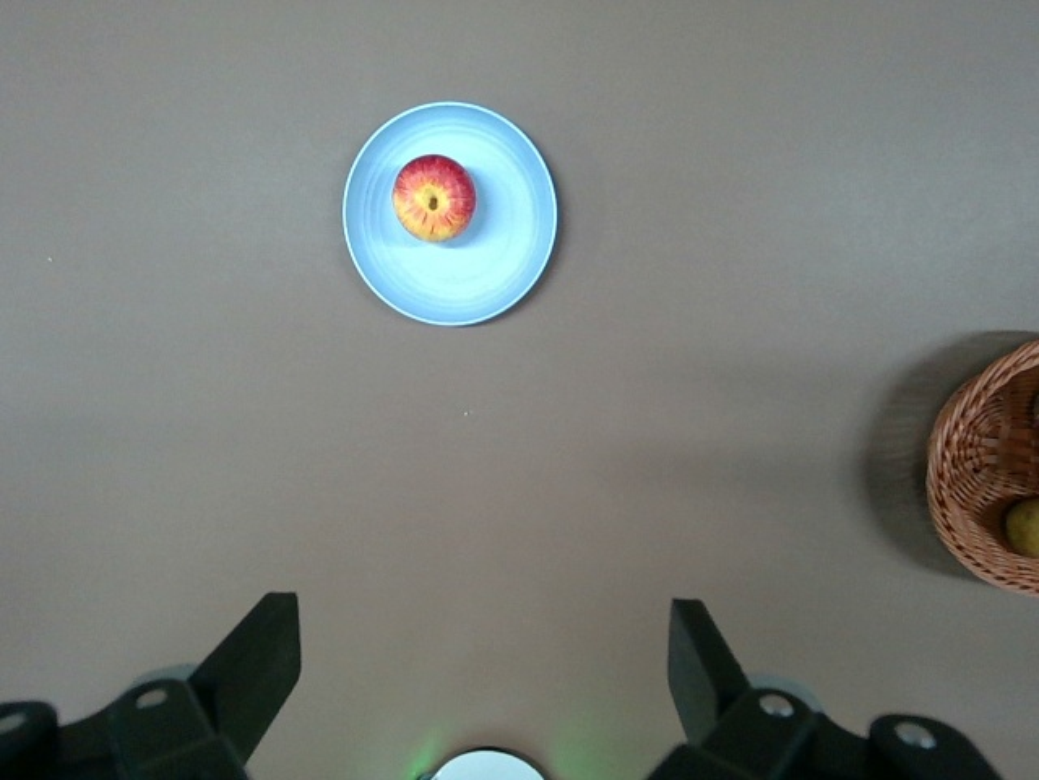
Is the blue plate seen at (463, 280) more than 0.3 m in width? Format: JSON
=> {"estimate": false}
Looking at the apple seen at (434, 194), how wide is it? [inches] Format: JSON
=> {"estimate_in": 2.8}
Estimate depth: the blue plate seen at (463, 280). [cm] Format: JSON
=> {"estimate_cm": 60.2}
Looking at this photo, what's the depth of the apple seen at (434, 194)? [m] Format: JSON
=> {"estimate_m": 0.537}
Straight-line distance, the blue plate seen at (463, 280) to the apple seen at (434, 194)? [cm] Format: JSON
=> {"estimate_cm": 9.1}
